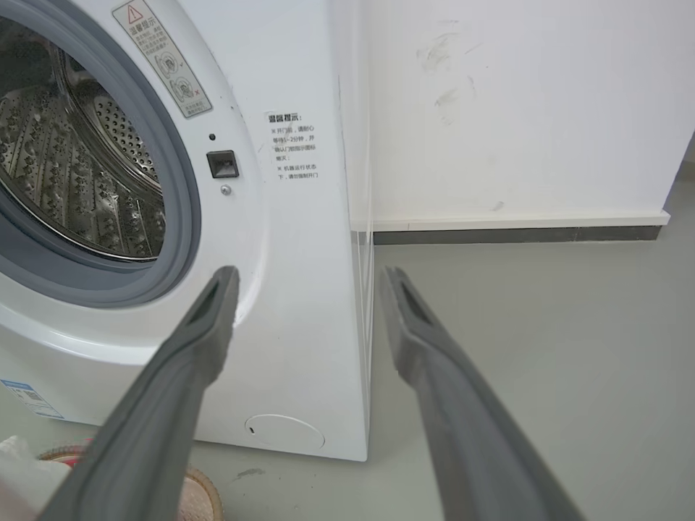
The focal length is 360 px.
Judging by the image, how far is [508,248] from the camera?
3.141ft

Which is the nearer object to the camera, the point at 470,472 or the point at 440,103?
the point at 470,472

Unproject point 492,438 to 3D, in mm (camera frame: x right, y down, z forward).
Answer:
(26, 32, 67)

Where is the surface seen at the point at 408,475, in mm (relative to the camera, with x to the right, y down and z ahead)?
(89, 316, 538)

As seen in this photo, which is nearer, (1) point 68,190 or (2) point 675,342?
(1) point 68,190

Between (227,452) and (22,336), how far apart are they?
0.351m

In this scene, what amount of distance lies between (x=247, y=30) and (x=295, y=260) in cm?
17.1

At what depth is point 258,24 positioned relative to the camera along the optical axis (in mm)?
201

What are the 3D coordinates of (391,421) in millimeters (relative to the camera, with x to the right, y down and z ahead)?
(71, 268, 607)

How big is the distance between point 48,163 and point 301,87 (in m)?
0.623

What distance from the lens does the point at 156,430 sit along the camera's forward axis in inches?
2.38

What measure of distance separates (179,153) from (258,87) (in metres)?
0.099

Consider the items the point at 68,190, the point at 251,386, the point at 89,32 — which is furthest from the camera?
the point at 68,190

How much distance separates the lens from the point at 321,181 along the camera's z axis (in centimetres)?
25.9

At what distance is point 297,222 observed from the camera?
281 mm

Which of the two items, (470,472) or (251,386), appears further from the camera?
(251,386)

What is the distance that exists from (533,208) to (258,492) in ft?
2.763

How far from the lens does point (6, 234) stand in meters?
0.390

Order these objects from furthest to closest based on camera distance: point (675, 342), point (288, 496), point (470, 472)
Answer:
point (675, 342) → point (288, 496) → point (470, 472)

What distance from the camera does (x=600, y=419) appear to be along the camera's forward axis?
0.593 metres

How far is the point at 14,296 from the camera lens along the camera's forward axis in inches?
16.07

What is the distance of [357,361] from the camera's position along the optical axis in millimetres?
386

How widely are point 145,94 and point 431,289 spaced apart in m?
0.727
